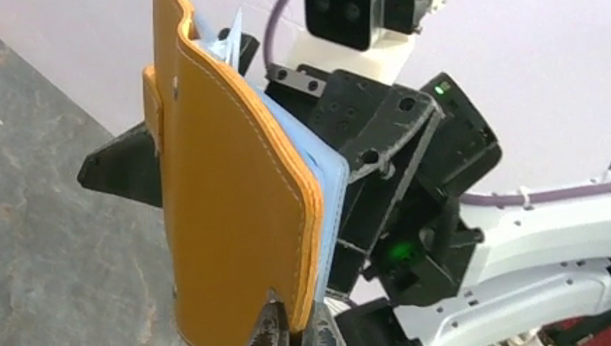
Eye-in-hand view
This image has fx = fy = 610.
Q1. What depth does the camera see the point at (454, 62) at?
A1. Somewhere near 0.758 m.

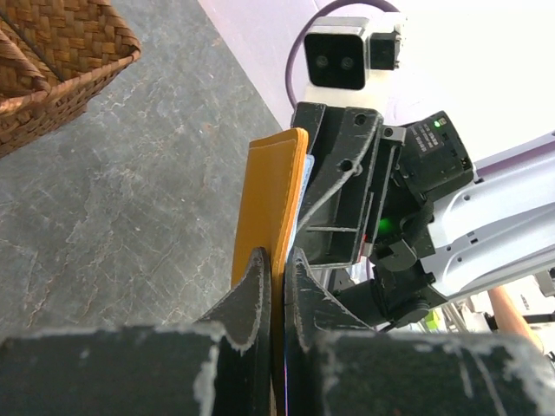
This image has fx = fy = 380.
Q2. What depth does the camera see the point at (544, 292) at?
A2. Somewhere near 0.942 m.

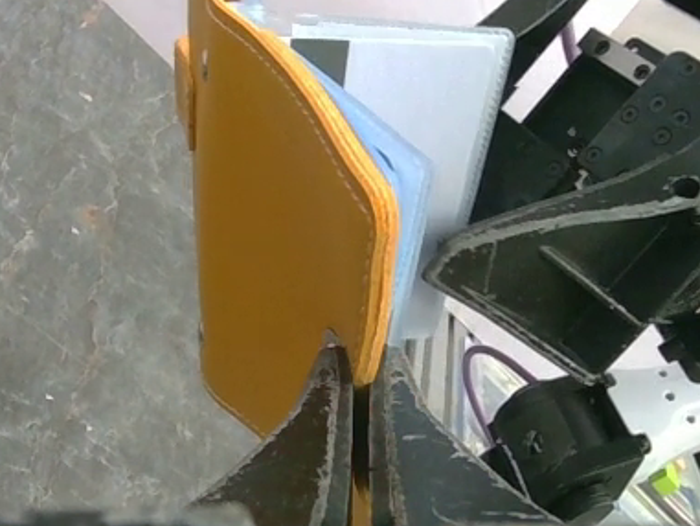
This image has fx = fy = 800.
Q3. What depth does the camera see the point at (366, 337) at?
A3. Somewhere near 0.126 m.

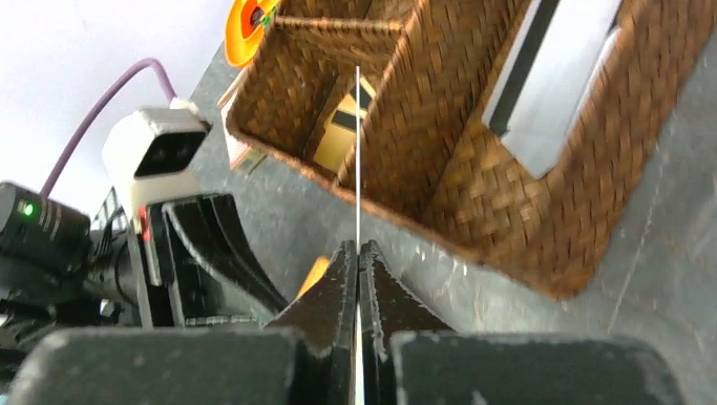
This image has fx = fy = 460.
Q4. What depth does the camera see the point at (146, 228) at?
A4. Somewhere near 0.277 m.

